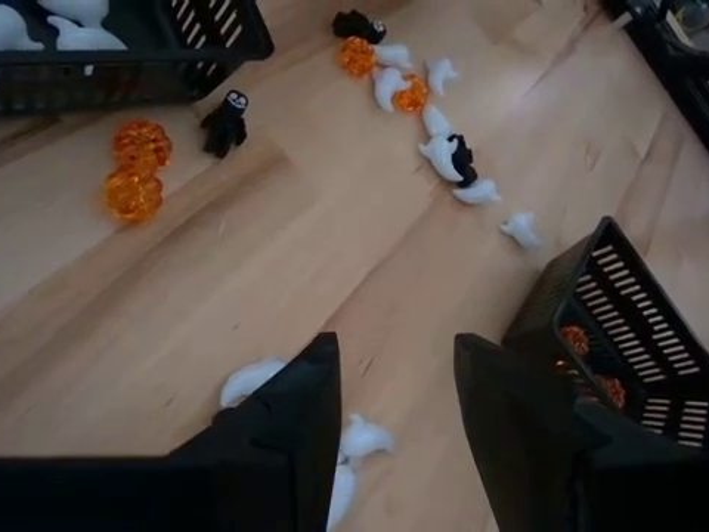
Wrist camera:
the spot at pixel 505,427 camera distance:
8 centimetres
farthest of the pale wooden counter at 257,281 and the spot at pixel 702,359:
the spot at pixel 702,359
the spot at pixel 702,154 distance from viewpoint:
58 centimetres
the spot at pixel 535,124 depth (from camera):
39 centimetres
